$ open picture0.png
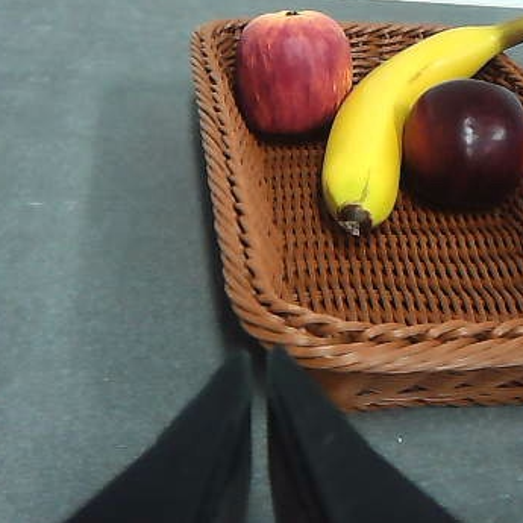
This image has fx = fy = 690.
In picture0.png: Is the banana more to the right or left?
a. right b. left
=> a
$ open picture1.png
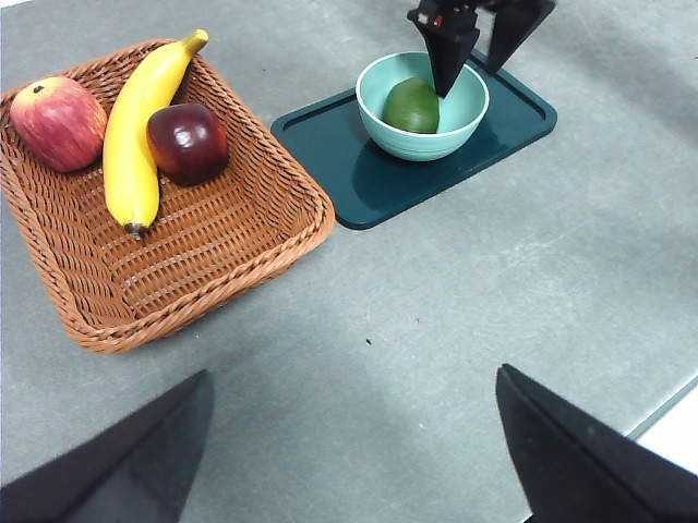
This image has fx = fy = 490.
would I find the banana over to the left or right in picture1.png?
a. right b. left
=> b
